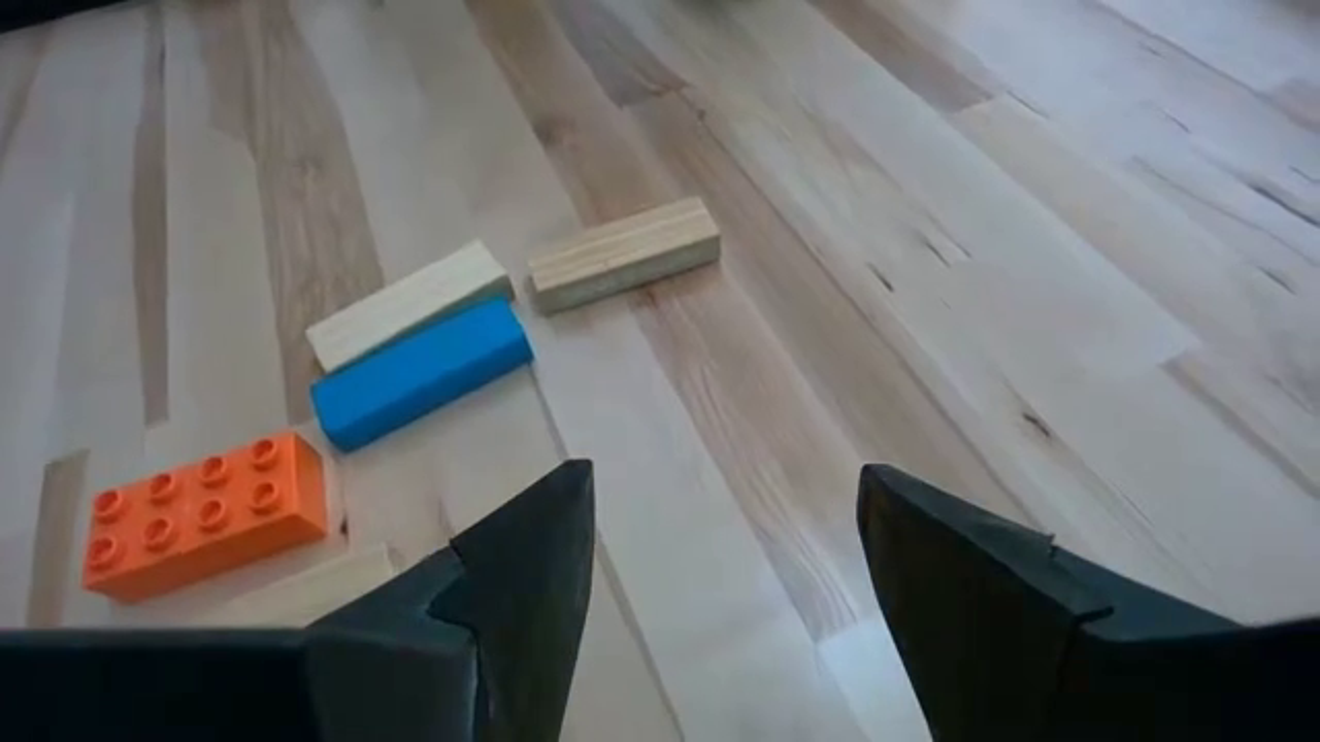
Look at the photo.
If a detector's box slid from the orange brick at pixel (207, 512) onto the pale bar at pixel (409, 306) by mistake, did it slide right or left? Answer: right
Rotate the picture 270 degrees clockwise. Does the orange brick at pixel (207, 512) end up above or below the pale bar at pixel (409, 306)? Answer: below
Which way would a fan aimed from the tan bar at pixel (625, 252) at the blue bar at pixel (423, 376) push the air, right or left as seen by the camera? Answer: left
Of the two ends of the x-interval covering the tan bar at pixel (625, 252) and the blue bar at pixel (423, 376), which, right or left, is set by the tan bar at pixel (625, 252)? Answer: right
